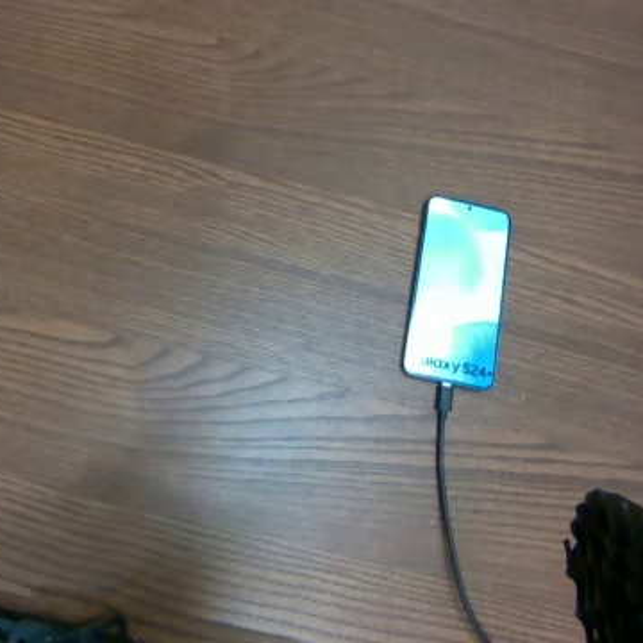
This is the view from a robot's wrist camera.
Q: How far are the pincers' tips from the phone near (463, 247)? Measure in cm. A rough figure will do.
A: 44
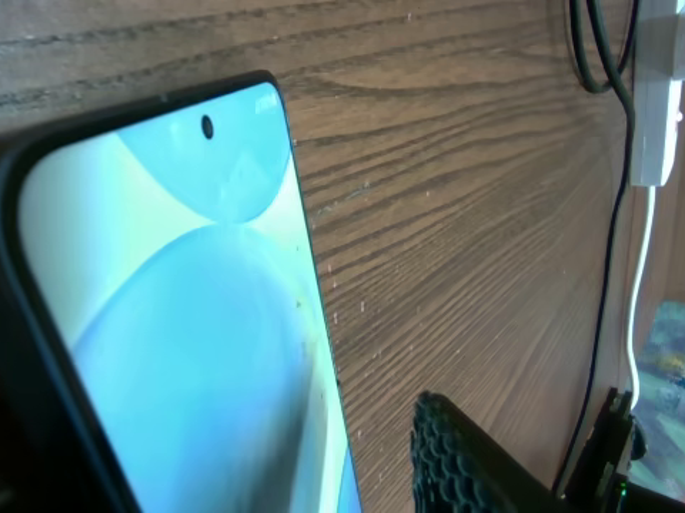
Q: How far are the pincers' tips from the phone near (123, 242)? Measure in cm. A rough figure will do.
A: 5
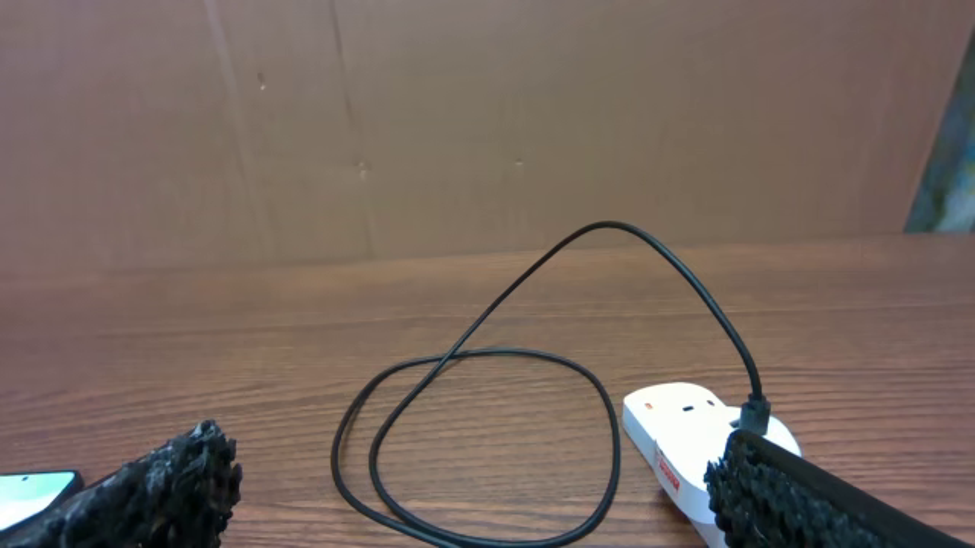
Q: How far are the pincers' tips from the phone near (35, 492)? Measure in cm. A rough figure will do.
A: 38
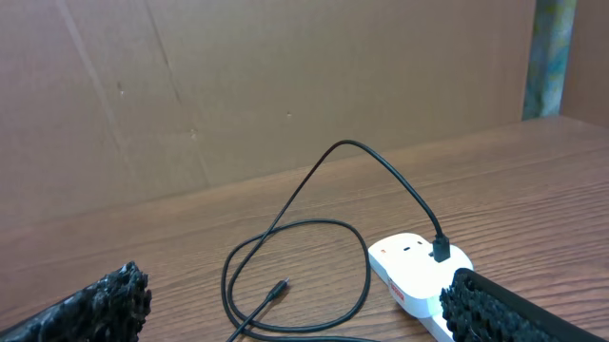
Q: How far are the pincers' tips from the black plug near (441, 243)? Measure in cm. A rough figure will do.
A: 20
